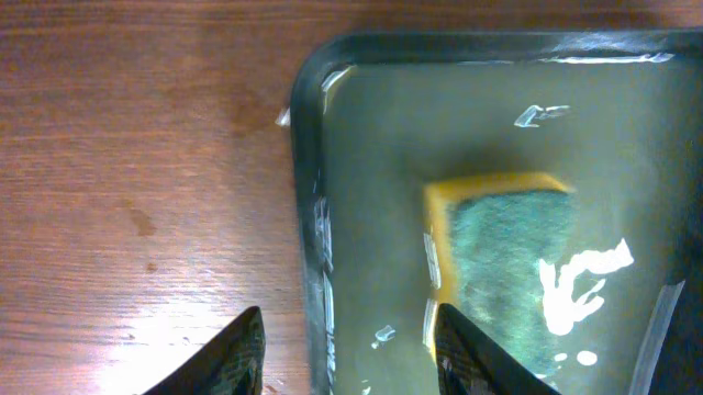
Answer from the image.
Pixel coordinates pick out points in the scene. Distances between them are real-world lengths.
Operator: I'd like to know the distance between point (487,69) and point (559,268).
Robot: ~0.107 m.
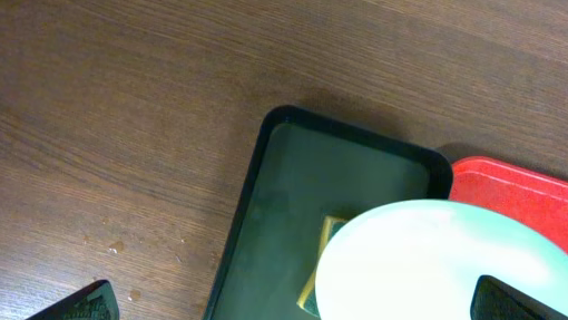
Operator: I'd like to know the distance between point (391,13) and point (520,83).
Robot: ~0.164 m.
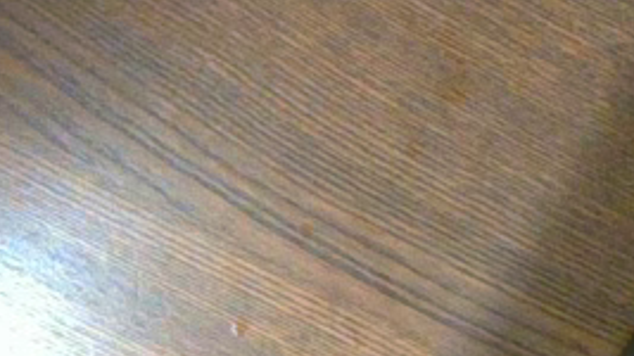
Operator: I'd like to know the distance between point (542,3) and point (226,271).
Robot: ~0.137 m.
